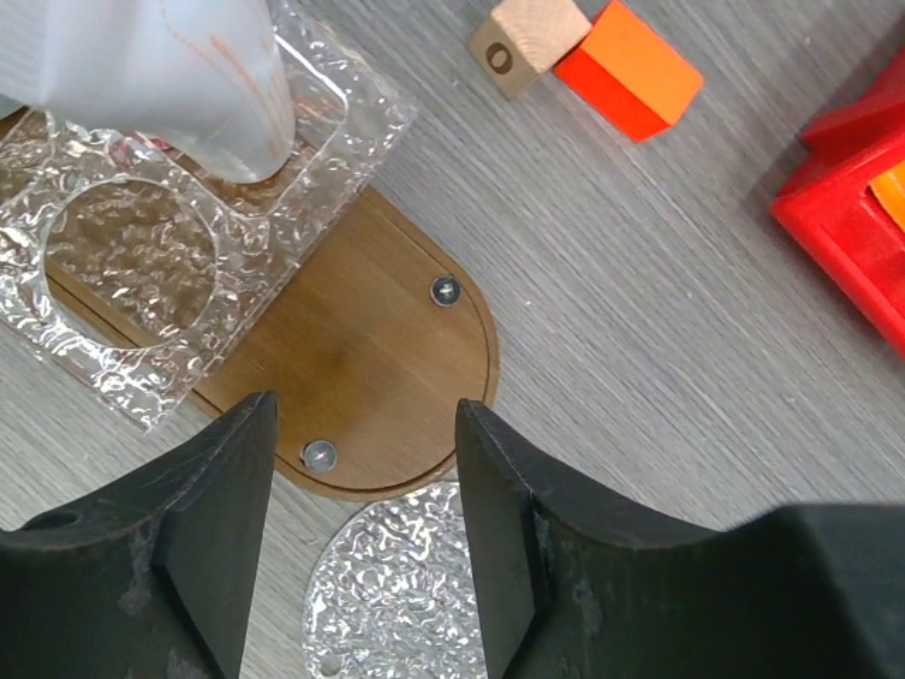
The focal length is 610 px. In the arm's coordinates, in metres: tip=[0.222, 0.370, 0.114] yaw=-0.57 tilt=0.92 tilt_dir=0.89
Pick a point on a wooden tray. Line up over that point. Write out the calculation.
Wooden tray: at (368, 357)
Spot straight below the gripper: (333, 392)
Error right in the image ≈ 0.012 m
Error up in the image ≈ 0.013 m
Image right, in the arm's axes = (cos(yaw), sin(yaw)) = (cos(-0.57), sin(-0.57)) = (0.842, -0.540)
Image up, in the arm's axes = (-sin(yaw), cos(yaw)) = (0.540, 0.842)
Move = error right × image right + error up × image up = 0.012 × (0.842, -0.540) + 0.013 × (0.540, 0.842) = (0.017, 0.004) m
Target = tip + move = (0.222, 0.370) + (0.017, 0.004) = (0.239, 0.374) m
Distance to move = √(0.017² + 0.004²) = 0.017 m
Lined up before moving (within 0.02 m)? 0.017 < 0.02, so yes
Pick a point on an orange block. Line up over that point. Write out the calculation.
Orange block: at (627, 71)
Spot straight below the gripper: (333, 392)
Error right in the image ≈ 0.115 m
Error up in the image ≈ 0.127 m
Image right, in the arm's axes = (cos(yaw), sin(yaw)) = (cos(-0.57), sin(-0.57)) = (0.842, -0.540)
Image up, in the arm's axes = (-sin(yaw), cos(yaw)) = (0.540, 0.842)
Move = error right × image right + error up × image up = 0.115 × (0.842, -0.540) + 0.127 × (0.540, 0.842) = (0.165, 0.045) m
Target = tip + move = (0.222, 0.370) + (0.165, 0.045) = (0.387, 0.415) m
Distance to move = √(0.165² + 0.045²) = 0.171 m
Lined up before moving (within 0.02 m)? 0.171 ≥ 0.02, so no
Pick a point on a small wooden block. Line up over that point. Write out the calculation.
Small wooden block: at (535, 28)
Spot straight below the gripper: (333, 392)
Error right in the image ≈ 0.073 m
Error up in the image ≈ 0.136 m
Image right, in the arm's axes = (cos(yaw), sin(yaw)) = (cos(-0.57), sin(-0.57)) = (0.842, -0.540)
Image up, in the arm's axes = (-sin(yaw), cos(yaw)) = (0.540, 0.842)
Move = error right × image right + error up × image up = 0.073 × (0.842, -0.540) + 0.136 × (0.540, 0.842) = (0.135, 0.075) m
Target = tip + move = (0.222, 0.370) + (0.135, 0.075) = (0.357, 0.445) m
Distance to move = √(0.135² + 0.075²) = 0.154 m
Lined up before moving (within 0.02 m)? 0.154 ≥ 0.02, so no
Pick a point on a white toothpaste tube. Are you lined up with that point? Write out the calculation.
White toothpaste tube: at (160, 70)
Spot straight below the gripper: (333, 392)
Error right in the image ≈ -0.034 m
Error up in the image ≈ 0.046 m
Image right, in the arm's axes = (cos(yaw), sin(yaw)) = (cos(-0.57), sin(-0.57)) = (0.842, -0.540)
Image up, in the arm's axes = (-sin(yaw), cos(yaw)) = (0.540, 0.842)
Move = error right × image right + error up × image up = -0.034 × (0.842, -0.540) + 0.046 × (0.540, 0.842) = (-0.004, 0.057) m
Target = tip + move = (0.222, 0.370) + (-0.004, 0.057) = (0.218, 0.427) m
Distance to move = √((-0.004)² + 0.057²) = 0.057 m
Lined up (within 0.02 m)? 0.057 ≥ 0.02, so no
